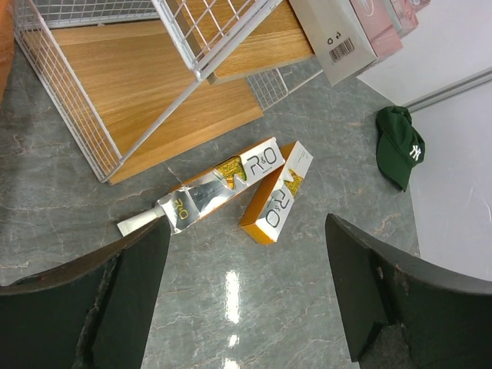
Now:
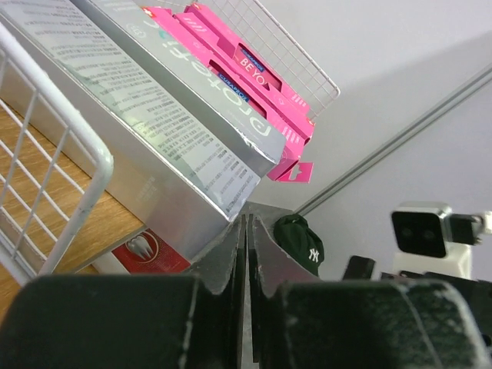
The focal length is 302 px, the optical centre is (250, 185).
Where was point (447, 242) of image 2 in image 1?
out of view
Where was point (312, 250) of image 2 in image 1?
[415, 146]
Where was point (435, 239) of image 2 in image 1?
out of view
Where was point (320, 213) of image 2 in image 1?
[429, 114]
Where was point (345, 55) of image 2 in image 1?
out of view
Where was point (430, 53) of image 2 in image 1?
out of view
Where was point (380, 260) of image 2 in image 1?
[490, 176]
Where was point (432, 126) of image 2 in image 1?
out of view
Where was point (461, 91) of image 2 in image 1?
out of view
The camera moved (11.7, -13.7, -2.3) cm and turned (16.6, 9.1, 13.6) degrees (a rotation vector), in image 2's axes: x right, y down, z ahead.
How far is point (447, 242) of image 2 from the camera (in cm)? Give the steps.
Match in image 1: out of view, so can't triangulate
Depth by eye ≈ 24.0 cm
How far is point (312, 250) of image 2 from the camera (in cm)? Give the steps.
Match in image 1: (415, 146)
Lens distortion: small
Without the rotation = (415, 146) rotated by (-16.6, -9.1, -13.6) degrees = (353, 204)
Shift in y = 204 - 250 = -46 px
Pixels from centre = 204 - 185 = 19 px
Depth = (focal length * move down - pixels from centre * move ahead) / shift = (302 * (-13.7) - 19 * (-2.3)) / (-46) = (-4137.4 - (-43.7)) / (-46) = -4093.7 / (-46) = 89.0 cm
